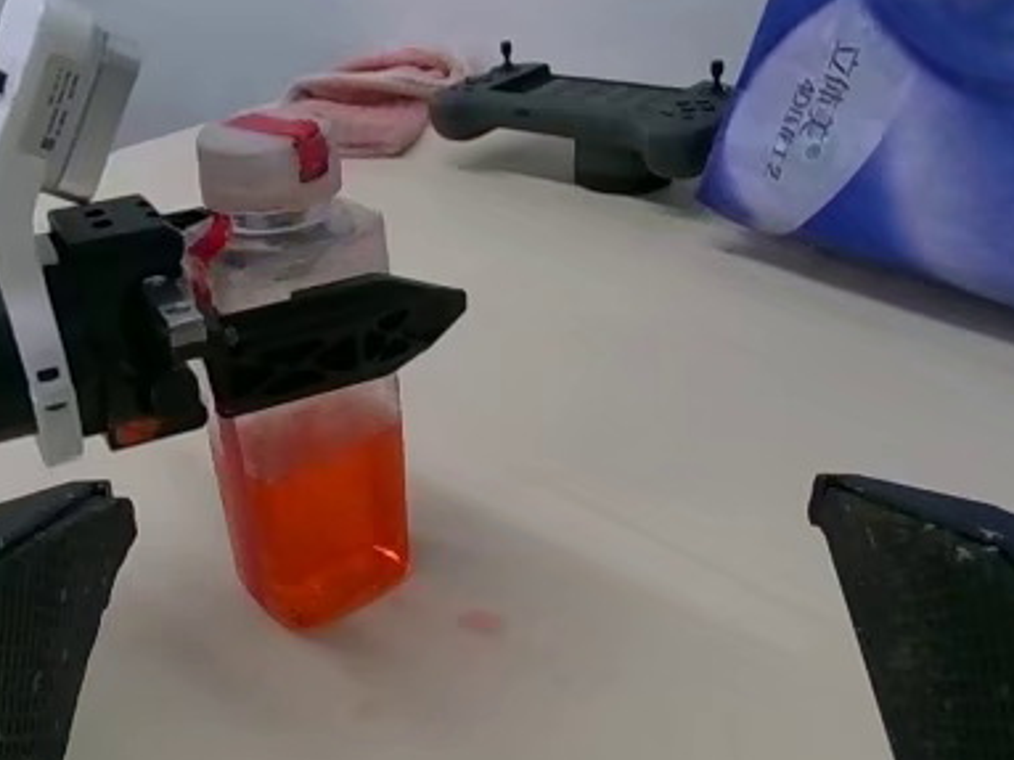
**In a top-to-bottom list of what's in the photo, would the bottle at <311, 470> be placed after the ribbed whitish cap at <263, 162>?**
Yes.

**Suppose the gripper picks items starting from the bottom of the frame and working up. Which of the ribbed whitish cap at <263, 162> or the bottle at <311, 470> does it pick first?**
The bottle.

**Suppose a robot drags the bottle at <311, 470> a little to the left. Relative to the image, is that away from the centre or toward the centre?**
Away from the centre.

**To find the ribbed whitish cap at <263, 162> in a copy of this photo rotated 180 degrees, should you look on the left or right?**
Right.

